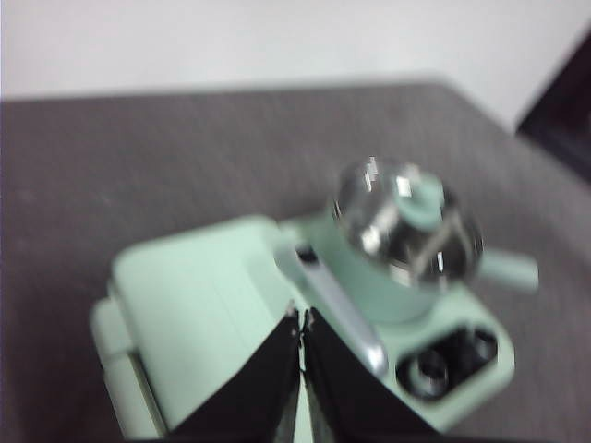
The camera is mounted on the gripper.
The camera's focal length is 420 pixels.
Query: Is it more than 1900 millimetres from the camera to the spot at pixel (383, 133)? Answer yes or no.
Result: no
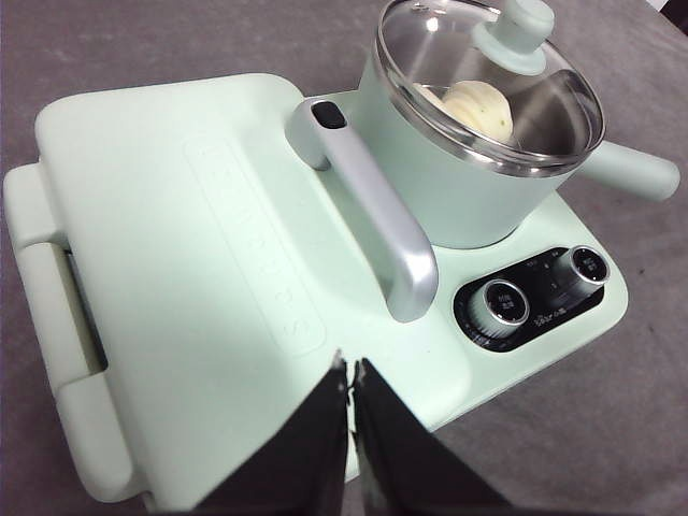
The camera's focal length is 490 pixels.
Query: Is it more than 500 millimetres from the camera to the spot at pixel (606, 101)? Answer yes or no.
Result: yes
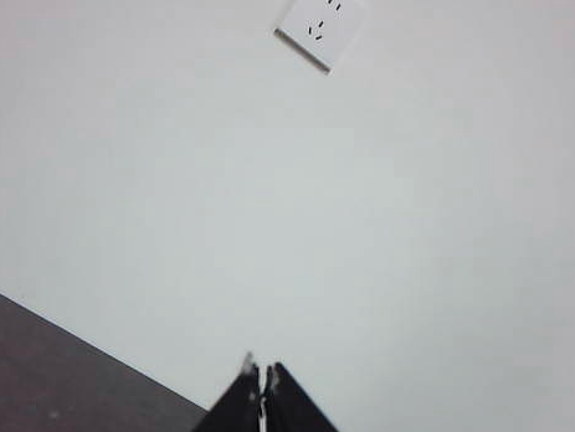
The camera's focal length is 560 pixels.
Query: Is it more than 300 millimetres from the camera to the spot at pixel (55, 217)? Answer yes or no.
Result: yes
